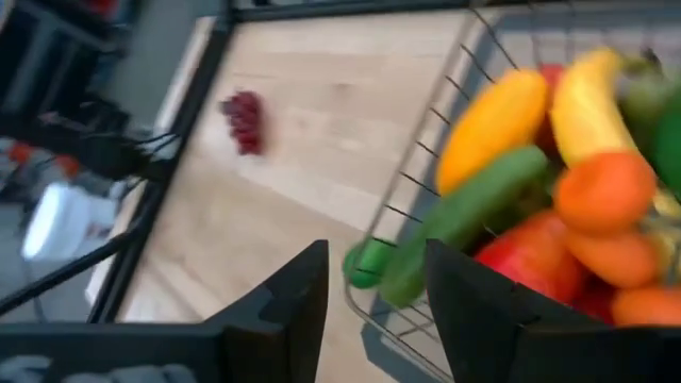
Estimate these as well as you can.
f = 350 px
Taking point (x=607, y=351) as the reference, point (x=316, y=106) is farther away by 488 mm.
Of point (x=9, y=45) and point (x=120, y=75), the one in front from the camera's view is point (x=9, y=45).
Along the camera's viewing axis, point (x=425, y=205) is 384 mm out.
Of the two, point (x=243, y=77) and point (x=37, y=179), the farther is point (x=37, y=179).
